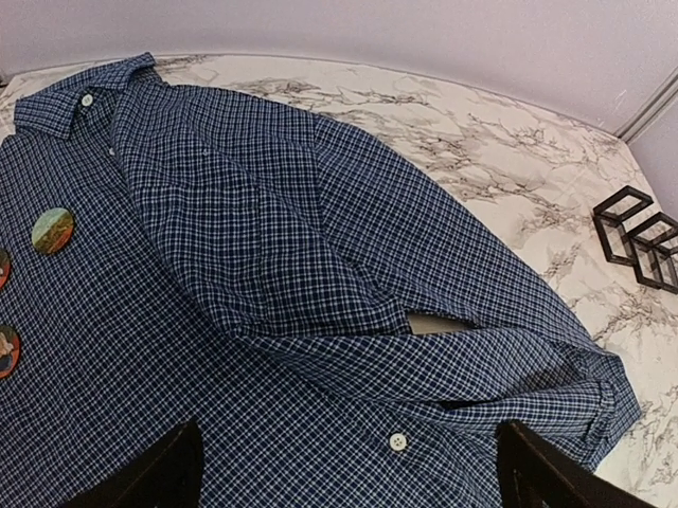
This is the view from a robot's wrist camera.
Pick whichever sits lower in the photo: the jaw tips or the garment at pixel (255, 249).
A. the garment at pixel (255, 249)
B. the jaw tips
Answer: B
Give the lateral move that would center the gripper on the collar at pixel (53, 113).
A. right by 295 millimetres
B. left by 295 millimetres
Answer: B
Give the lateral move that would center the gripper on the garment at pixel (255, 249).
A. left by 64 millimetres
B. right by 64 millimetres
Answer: A
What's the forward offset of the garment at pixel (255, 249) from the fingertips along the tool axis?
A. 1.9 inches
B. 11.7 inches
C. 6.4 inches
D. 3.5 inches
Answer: C
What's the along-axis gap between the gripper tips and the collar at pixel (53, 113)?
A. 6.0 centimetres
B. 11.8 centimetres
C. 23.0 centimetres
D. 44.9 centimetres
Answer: C
